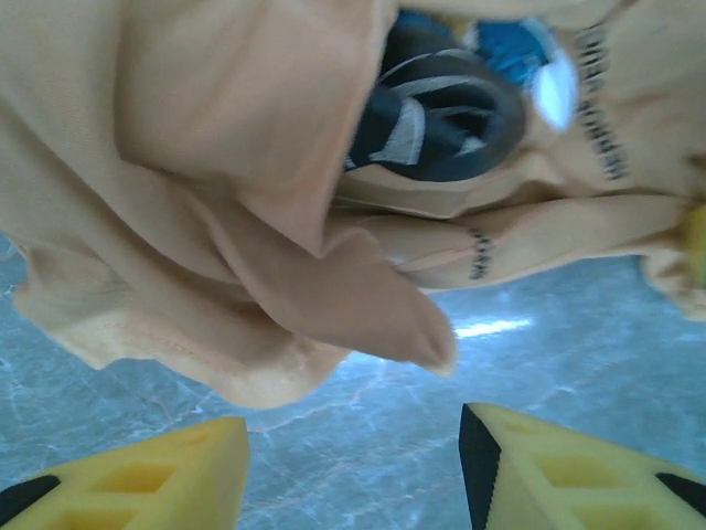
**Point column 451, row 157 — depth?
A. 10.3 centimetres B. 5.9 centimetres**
A.

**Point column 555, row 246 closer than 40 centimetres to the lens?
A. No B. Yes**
B.

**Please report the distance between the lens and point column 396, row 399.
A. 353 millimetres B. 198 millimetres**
B.

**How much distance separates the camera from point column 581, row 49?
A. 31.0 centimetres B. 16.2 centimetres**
B.

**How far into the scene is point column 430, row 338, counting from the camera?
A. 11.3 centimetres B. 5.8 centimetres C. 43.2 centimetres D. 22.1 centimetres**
A.

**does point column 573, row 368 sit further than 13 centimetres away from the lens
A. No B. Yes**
B.

